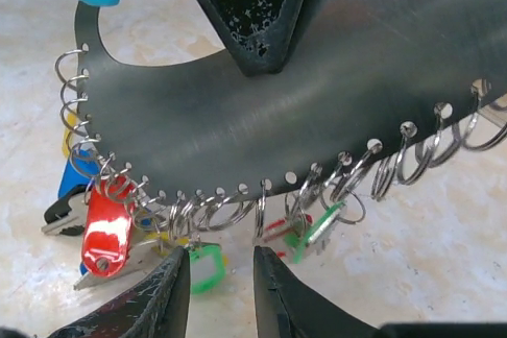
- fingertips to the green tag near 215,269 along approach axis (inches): 1.0
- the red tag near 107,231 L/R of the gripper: left
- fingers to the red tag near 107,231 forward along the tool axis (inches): 1.0
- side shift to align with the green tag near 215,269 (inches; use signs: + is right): -0.2
